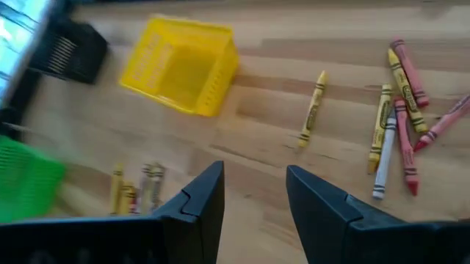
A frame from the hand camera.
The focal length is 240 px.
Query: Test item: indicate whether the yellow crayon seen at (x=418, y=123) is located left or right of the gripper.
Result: Right
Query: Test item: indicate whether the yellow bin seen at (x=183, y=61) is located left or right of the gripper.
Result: Left
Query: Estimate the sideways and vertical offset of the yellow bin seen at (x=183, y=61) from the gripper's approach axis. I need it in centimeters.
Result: Left 9.6 centimeters; up 2.8 centimeters
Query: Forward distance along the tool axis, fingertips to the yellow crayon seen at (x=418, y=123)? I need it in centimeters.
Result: 11.4 centimeters
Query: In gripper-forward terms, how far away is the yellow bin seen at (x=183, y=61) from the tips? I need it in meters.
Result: 0.285 meters
